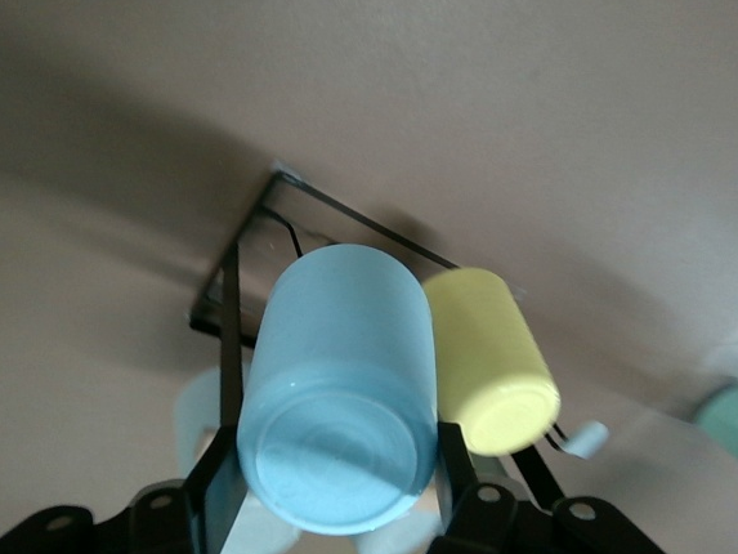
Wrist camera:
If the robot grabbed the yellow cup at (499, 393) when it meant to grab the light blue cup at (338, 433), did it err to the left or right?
right
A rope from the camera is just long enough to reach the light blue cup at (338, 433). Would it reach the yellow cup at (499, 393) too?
no
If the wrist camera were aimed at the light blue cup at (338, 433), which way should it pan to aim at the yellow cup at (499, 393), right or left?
right
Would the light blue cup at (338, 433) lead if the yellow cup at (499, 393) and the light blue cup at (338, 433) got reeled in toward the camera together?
yes
